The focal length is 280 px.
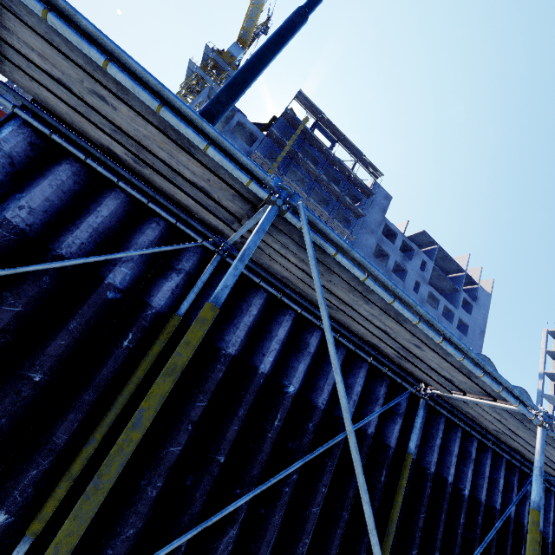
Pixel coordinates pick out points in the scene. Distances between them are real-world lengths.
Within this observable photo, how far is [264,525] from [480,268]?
201ft

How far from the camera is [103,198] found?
301 cm

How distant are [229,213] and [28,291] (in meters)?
1.99

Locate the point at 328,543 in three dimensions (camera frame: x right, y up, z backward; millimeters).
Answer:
(647, -3390, -3539)

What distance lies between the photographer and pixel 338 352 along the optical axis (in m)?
4.04

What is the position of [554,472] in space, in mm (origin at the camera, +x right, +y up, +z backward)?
(5183, -3642, -5191)

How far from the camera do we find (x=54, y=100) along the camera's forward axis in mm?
2473

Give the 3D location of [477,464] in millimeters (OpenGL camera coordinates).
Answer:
(3742, -3499, -5195)

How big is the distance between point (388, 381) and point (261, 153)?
32959mm

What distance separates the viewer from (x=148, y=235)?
312cm

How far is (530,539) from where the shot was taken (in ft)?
9.12

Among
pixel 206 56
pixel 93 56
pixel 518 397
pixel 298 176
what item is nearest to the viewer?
pixel 93 56

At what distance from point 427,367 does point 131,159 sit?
435 centimetres

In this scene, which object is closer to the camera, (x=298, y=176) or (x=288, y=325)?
(x=288, y=325)

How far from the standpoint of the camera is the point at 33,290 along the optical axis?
258cm

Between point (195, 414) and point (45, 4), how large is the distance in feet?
11.4

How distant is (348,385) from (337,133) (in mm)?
40280

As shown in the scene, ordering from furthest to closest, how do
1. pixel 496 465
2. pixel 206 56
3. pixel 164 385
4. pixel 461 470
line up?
pixel 206 56, pixel 496 465, pixel 461 470, pixel 164 385

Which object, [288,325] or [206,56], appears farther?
[206,56]

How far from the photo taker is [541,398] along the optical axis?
148ft

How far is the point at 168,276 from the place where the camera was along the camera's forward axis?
3.17m

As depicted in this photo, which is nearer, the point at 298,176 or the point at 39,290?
the point at 39,290

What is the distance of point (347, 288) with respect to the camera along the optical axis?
2943 mm
